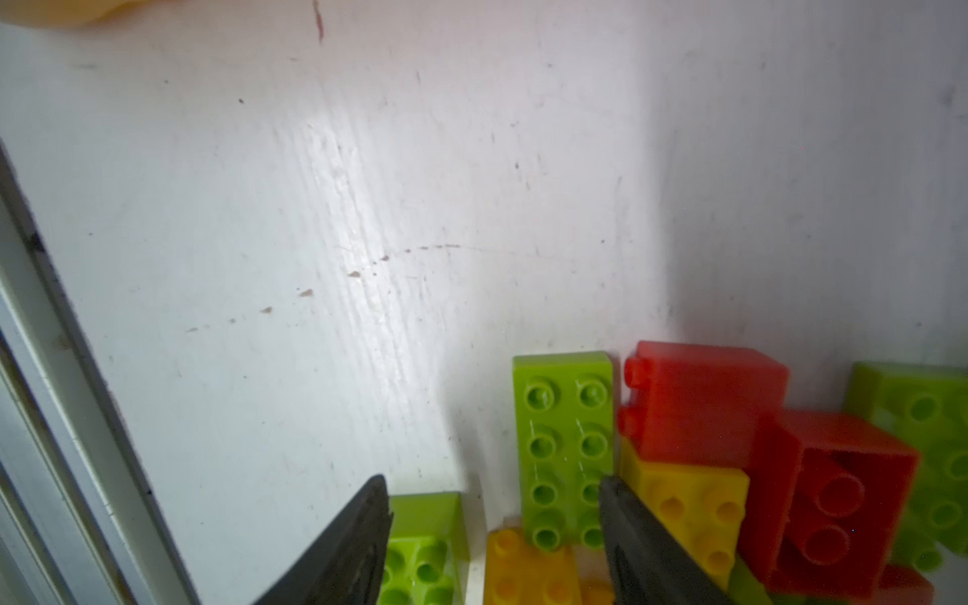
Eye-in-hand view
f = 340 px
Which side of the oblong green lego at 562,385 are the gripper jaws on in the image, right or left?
left
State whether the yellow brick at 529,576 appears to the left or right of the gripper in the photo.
right
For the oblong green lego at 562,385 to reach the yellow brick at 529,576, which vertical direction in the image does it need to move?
down
